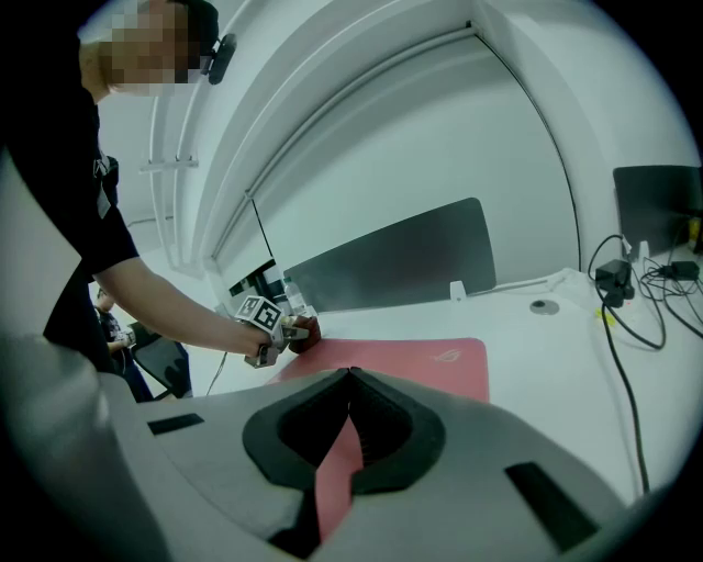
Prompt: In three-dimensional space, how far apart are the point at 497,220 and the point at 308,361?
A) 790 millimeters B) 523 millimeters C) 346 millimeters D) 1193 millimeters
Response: A

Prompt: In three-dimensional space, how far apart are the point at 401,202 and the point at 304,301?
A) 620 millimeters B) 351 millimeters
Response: A

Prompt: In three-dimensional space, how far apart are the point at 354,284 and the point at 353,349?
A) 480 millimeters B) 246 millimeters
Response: B

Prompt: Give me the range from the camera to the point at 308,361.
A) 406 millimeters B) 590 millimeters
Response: A

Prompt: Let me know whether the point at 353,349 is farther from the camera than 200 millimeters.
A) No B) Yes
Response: B

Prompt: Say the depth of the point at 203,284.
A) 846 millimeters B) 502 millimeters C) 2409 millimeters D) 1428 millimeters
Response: C

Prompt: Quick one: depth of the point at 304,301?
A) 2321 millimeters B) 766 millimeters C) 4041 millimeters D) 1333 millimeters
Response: B

